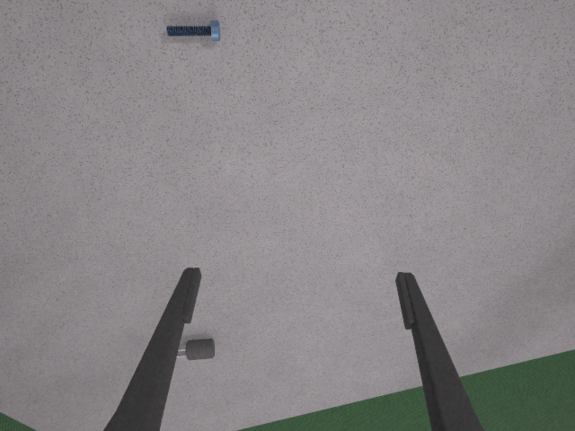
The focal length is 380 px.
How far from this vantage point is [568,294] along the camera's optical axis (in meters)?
0.450

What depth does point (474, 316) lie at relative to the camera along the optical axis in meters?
0.462

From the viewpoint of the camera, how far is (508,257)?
397 millimetres

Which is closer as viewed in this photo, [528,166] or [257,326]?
[528,166]

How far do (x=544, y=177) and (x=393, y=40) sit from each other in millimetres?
196

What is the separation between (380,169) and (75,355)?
39.4cm

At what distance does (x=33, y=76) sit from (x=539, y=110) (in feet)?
1.174

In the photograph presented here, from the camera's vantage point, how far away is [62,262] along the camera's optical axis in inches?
13.53

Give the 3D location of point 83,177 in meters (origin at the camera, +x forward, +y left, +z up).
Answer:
(0.291, 0.156, 0.029)

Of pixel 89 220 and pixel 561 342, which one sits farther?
pixel 561 342

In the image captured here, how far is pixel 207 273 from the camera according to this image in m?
0.370

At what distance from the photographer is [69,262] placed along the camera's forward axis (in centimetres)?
34.5

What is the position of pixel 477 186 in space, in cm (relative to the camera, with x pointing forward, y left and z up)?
(33.3, -16.6, 2.6)

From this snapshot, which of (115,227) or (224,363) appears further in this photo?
(224,363)

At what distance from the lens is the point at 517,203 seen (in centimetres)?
35.0

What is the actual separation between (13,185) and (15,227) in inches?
1.74

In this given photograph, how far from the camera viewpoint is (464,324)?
471mm

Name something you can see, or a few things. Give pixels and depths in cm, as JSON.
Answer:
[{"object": "charger", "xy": [198, 349], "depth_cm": 42.4}, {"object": "bolt", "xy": [196, 30], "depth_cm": 22.7}]
